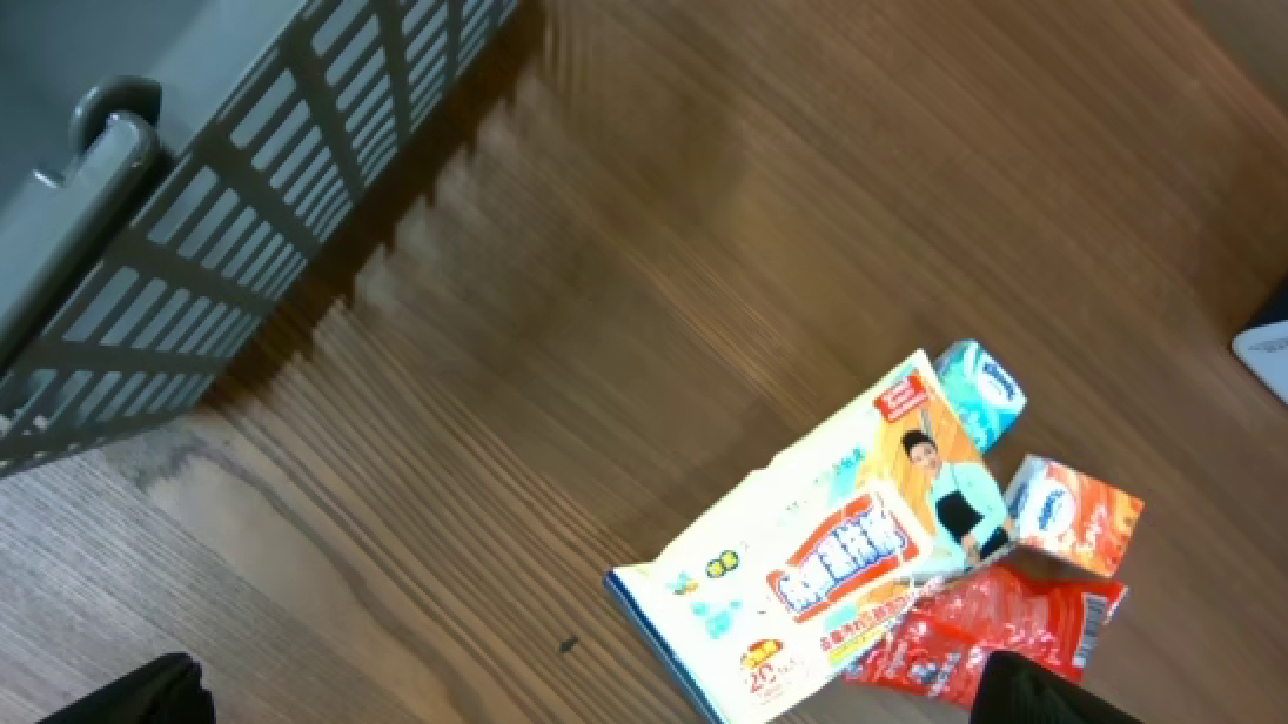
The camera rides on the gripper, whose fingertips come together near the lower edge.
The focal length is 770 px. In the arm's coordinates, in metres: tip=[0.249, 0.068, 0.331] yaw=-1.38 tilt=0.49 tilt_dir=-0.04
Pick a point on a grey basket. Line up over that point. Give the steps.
Grey basket: at (99, 297)
Spot straight below the gripper: (517, 494)
Offset right in the image ~ -0.121 m
Offset up in the image ~ 0.069 m
Image right, in the arm's axes = (cos(yaw), sin(yaw)) = (cos(-1.38), sin(-1.38)) = (0.190, -0.982)
Image up, in the arm's axes = (-sin(yaw), cos(yaw)) = (0.982, 0.190)
Move = offset right * image right + offset up * image up = -0.121 * (0.190, -0.982) + 0.069 * (0.982, 0.190) = (0.045, 0.132) m
Goal = tip + move = (0.249, 0.068) + (0.045, 0.132) = (0.294, 0.200) m
Distance to move = sqrt(0.045**2 + 0.132**2) = 0.139 m
Lined up to begin with (within 0.02 m)? 0.139 >= 0.02, so no
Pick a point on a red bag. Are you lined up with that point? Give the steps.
Red bag: at (1023, 614)
Spot straight below the gripper: (517, 494)
Offset right in the image ~ 0.291 m
Offset up in the image ~ -0.065 m
Image right, in the arm's axes = (cos(yaw), sin(yaw)) = (cos(-1.38), sin(-1.38)) = (0.190, -0.982)
Image up, in the arm's axes = (-sin(yaw), cos(yaw)) = (0.982, 0.190)
Move = offset right * image right + offset up * image up = 0.291 * (0.190, -0.982) + (-0.065) * (0.982, 0.190) = (-0.009, -0.298) m
Goal = tip + move = (0.249, 0.068) + (-0.009, -0.298) = (0.240, -0.230) m
Distance to move = sqrt((-0.009)**2 + (-0.298)**2) = 0.298 m
Lined up (within 0.02 m)? 0.298 >= 0.02, so no
